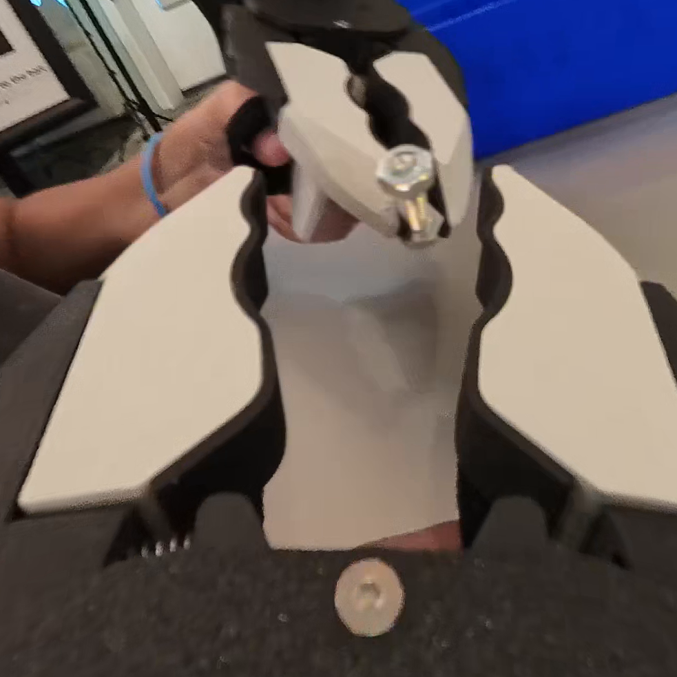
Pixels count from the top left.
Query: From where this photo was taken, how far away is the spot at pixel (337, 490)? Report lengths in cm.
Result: Roughly 23.2 centimetres.
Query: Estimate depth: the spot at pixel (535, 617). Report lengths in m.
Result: Looks like 0.054 metres.
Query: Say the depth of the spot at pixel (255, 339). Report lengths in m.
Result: Estimated at 0.083 metres.
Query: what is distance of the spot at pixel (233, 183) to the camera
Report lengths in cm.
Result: 11.3 centimetres from the camera.
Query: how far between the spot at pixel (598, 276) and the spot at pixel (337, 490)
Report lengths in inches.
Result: It's about 6.4 inches.
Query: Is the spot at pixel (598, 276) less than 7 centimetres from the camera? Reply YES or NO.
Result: NO
